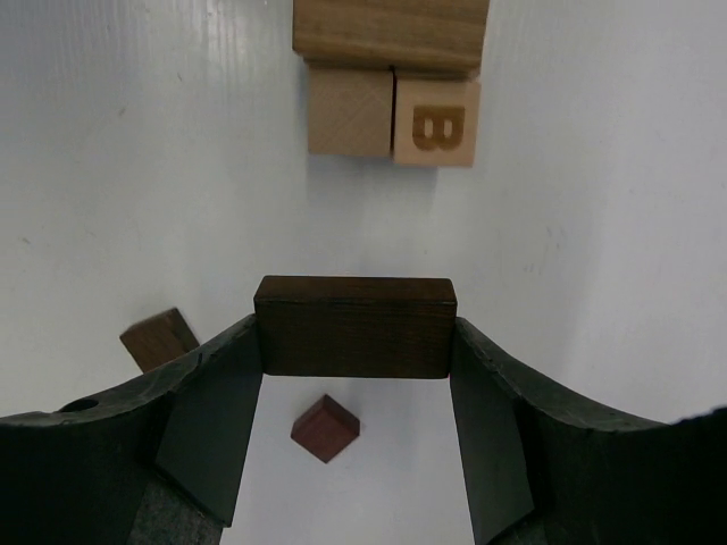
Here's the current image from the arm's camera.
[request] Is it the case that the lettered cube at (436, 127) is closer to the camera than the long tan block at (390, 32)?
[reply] no
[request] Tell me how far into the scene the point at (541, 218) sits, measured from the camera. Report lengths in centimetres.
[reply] 23.4 cm
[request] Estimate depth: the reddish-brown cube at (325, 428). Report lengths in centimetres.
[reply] 25.8 cm
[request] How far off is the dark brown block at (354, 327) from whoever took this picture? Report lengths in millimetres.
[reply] 132 mm
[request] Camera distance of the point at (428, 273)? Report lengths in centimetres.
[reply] 24.2 cm
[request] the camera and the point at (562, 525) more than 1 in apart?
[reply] yes
